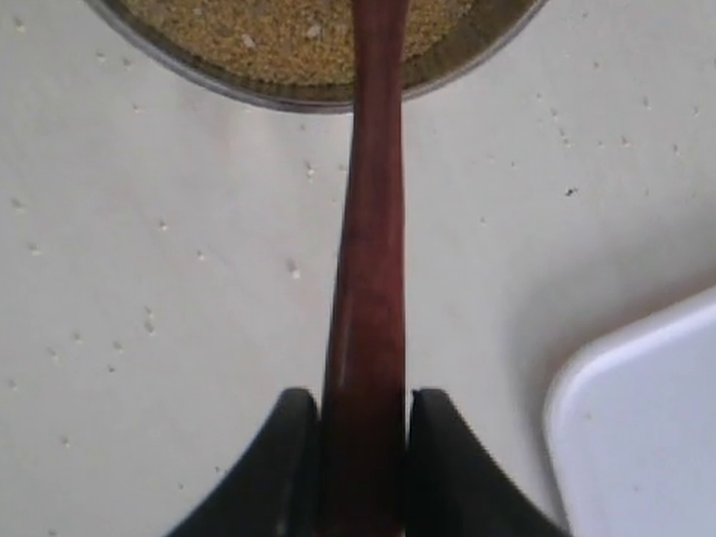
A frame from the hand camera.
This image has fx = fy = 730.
From this vantage point, how far off is the point at (343, 62)? Tell me briefly.
Answer: The camera is 19.1 centimetres from the point at (343, 62).
How much distance separates the camera from the point at (119, 85)? Tell me briefly.
Answer: It's about 22.0 centimetres away.
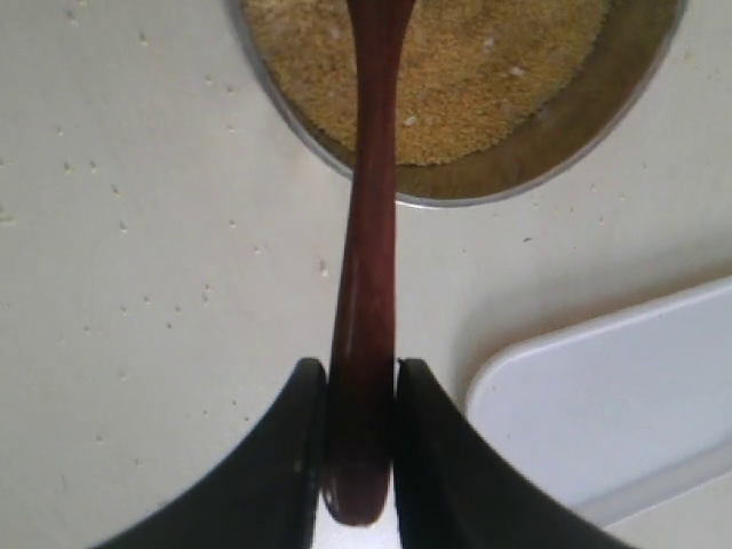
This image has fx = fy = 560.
From this vantage point, how far off is the point at (56, 340)? Tell me briefly.
Answer: The camera is 21.4 centimetres from the point at (56, 340).
How much distance separates the camera from the point at (650, 197)? Tell me briefly.
Answer: It's about 29.6 centimetres away.
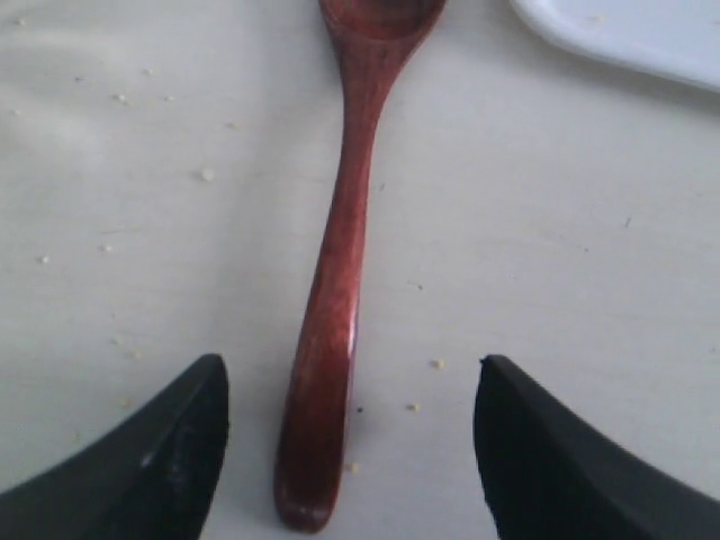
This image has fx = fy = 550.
From this vantage point, how far off is the point at (141, 464)? Tell me briefly.
Answer: The camera is 7.5 centimetres from the point at (141, 464).
How much distance separates the camera from the point at (375, 356)? Tell me briefly.
Answer: It's about 14.3 centimetres away.
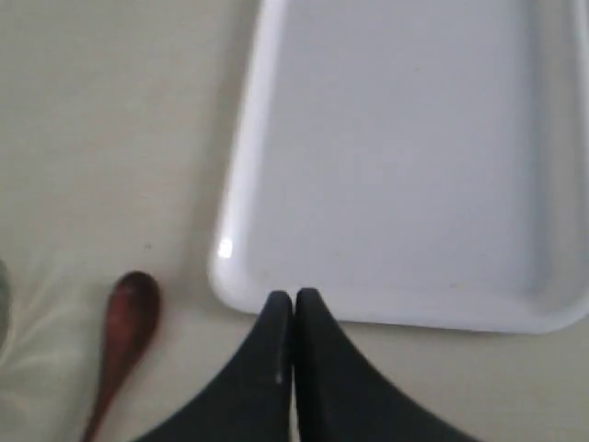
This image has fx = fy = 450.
From this vantage point, how far off is the point at (533, 203)? Tell me briefly.
Answer: The camera is 23.1 centimetres from the point at (533, 203).
How much distance separates the camera from the point at (433, 308)? Tell me briefly.
Answer: It's about 22.6 centimetres away.
